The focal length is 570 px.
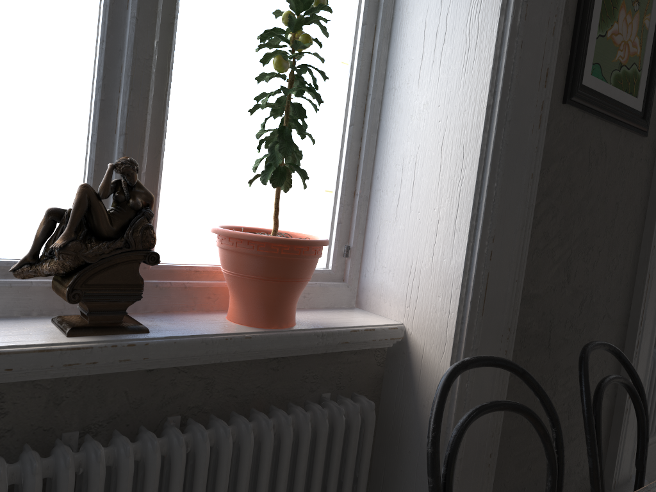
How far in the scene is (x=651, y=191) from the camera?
195 cm

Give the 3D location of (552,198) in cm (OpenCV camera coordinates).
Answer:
(55, -13, 156)

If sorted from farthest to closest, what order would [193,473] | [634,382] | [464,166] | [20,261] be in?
[634,382] → [464,166] → [193,473] → [20,261]

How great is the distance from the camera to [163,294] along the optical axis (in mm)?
1268

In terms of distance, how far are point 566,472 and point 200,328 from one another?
134cm

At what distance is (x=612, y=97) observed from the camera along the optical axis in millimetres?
1678

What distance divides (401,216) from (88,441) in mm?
897

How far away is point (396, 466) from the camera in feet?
4.88

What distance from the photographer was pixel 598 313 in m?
1.83

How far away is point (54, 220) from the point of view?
1.01m

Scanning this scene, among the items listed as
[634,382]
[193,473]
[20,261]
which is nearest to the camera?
[20,261]

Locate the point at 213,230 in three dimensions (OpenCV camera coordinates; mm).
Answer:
(-304, -34, 1235)

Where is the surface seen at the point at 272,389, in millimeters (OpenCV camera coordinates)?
(-184, 330, 1309)

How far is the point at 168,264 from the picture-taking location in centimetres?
131

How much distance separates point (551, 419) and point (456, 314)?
0.31 meters

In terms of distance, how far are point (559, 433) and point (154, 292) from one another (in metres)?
0.94

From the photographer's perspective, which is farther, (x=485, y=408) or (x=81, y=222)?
(x=485, y=408)

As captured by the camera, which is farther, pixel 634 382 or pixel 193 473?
pixel 634 382

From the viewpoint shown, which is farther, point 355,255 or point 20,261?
point 355,255

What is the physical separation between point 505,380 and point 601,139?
30.9 inches

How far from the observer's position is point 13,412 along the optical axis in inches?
38.1

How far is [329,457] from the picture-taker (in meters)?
1.35

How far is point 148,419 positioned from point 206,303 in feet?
1.00
